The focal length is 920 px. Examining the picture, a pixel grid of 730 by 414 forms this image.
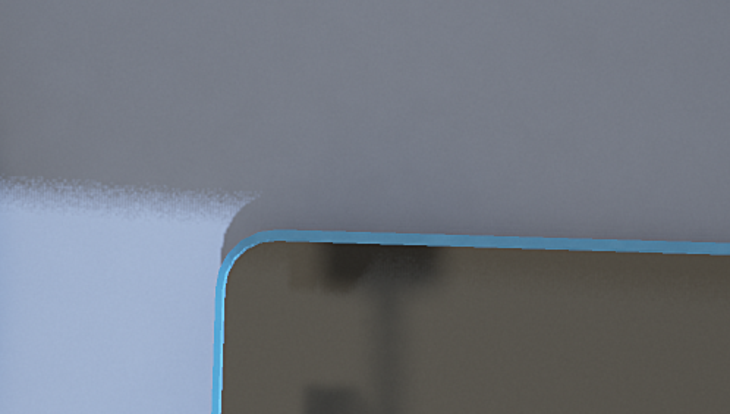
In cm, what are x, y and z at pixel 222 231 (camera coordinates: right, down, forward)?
(-2.7, 0.4, 17.0)

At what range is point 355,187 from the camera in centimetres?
17.0

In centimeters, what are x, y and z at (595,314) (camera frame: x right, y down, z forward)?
(3.9, 1.8, 16.0)

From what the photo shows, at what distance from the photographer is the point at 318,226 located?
169 mm

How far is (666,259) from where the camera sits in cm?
16.0

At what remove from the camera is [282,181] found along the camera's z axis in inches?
6.69

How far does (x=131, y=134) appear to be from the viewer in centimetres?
17.1

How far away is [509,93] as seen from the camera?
6.69 inches

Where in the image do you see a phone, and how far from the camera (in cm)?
[565,400], 16.0 cm

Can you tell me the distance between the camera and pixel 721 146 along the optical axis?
16.9cm

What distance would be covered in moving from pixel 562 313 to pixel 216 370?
61mm

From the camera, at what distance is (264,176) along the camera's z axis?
6.69 inches
